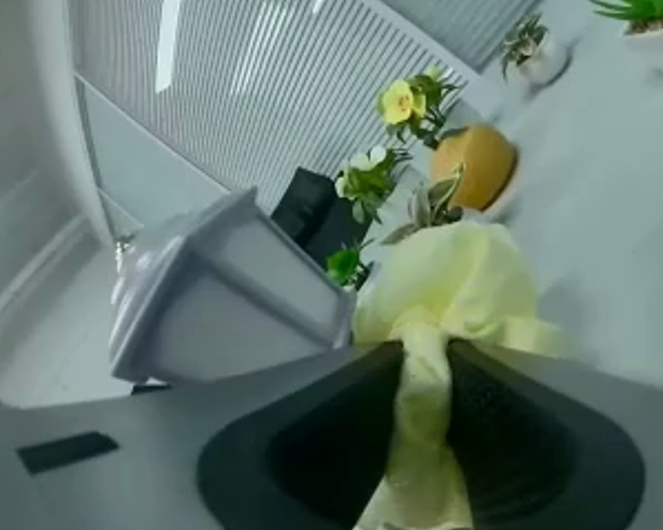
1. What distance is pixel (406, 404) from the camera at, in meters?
Estimated at 0.110 meters.
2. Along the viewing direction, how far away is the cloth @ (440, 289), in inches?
It's 4.7 inches away.
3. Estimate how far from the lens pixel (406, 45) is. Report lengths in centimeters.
Estimated at 71.8 centimeters.
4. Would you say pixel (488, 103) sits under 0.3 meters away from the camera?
No.
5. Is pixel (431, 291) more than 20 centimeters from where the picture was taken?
No.
